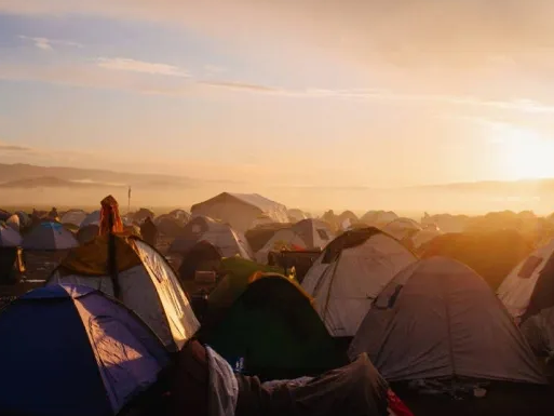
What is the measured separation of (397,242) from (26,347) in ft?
29.4

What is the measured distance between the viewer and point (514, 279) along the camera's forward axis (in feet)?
46.8

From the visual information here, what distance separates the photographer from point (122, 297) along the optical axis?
40.5 ft

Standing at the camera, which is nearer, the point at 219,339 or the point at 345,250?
the point at 219,339

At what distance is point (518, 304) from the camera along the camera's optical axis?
13370 mm

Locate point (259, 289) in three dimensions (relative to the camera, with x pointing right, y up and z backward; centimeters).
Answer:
(-31, -147, -1065)

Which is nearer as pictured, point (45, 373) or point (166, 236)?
point (45, 373)

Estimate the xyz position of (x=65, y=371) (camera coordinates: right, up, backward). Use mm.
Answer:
(-2974, -2292, -8333)

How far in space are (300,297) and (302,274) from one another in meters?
7.10

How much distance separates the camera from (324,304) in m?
13.6

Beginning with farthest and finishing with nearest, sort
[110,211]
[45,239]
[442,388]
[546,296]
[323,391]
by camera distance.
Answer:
[45,239], [110,211], [546,296], [442,388], [323,391]

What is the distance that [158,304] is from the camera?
1230 cm

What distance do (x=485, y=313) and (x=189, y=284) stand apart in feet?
46.5

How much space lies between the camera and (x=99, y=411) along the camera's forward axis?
8119 millimetres

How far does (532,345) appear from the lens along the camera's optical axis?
40.8ft

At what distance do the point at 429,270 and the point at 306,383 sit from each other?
4783 millimetres

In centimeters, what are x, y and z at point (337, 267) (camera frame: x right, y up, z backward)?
(143, -140, -1382)

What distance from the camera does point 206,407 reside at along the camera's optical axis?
615 cm

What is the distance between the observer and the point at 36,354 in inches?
332

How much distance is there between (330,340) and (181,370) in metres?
4.51

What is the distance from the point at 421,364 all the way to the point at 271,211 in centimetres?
4838

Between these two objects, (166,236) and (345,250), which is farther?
(166,236)

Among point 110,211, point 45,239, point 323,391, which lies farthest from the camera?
point 45,239
